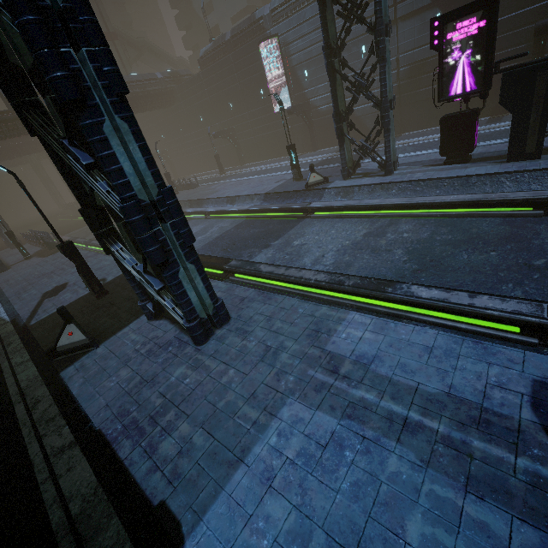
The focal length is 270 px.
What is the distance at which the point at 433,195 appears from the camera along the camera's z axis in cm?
1195

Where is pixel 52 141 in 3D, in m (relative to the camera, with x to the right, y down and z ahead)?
(-4.60, -2.75, 5.70)

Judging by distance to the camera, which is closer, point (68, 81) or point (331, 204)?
point (68, 81)

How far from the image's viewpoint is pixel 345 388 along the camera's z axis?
4801mm

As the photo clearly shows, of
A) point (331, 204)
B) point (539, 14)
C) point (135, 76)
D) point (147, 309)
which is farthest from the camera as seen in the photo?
point (135, 76)

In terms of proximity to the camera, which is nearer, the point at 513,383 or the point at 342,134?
the point at 513,383

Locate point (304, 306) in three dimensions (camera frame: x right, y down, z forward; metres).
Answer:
(0.79, 0.84, 7.13)

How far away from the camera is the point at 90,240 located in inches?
957

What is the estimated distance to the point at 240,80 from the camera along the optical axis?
106ft

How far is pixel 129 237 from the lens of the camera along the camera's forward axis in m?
7.69

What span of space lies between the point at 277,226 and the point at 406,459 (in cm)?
1369

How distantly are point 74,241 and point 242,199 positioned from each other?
1737cm

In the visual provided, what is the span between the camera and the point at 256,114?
1320 inches

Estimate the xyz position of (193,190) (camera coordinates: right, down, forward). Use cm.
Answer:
(-894, -932, 3059)

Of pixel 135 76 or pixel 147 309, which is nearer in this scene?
pixel 147 309

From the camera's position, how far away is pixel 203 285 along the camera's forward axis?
21.9 ft

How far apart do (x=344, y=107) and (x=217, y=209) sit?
35.8 feet

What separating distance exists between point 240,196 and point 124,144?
16885 millimetres

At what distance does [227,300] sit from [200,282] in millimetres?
1969

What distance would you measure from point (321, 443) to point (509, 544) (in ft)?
7.09

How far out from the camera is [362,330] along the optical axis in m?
5.86

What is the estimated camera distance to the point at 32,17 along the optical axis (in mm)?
3865

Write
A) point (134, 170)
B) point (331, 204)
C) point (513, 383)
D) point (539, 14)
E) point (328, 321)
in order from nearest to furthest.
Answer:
point (513, 383), point (134, 170), point (328, 321), point (331, 204), point (539, 14)
